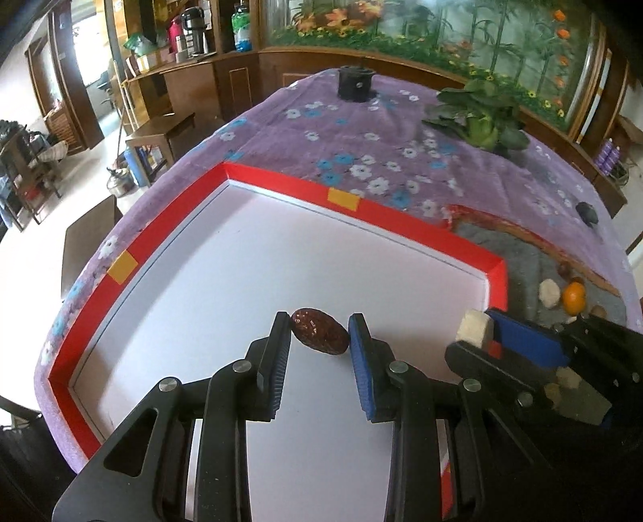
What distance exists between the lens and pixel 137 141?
3.161ft

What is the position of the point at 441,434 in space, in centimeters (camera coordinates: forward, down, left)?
(10.2, 9.8, -7.0)

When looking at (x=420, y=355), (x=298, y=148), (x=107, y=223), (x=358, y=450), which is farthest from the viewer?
(x=107, y=223)

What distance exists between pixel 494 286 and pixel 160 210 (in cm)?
29.8

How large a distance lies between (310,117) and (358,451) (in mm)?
385

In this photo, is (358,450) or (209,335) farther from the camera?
(209,335)

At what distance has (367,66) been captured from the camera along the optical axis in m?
0.885

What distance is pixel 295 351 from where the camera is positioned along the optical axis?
137 mm

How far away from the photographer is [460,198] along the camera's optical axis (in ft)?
0.758

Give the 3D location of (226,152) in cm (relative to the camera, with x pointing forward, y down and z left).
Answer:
(25.9, -13.1, 11.0)

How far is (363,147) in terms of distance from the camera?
10.85 inches

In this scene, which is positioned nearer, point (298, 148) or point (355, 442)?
point (355, 442)

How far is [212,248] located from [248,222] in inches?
1.45

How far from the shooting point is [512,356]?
0.134 metres

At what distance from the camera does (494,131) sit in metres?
0.262

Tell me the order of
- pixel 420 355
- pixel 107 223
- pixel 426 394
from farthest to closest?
pixel 107 223
pixel 420 355
pixel 426 394

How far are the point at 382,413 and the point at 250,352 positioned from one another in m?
0.053

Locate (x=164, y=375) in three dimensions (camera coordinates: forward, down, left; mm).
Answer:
(125, 73, 99)

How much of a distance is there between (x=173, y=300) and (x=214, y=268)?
3.9 cm

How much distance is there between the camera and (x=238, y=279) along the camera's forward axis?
0.167m

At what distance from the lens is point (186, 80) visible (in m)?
0.976

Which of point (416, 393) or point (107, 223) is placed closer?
point (416, 393)

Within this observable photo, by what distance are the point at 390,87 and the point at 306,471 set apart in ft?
2.064
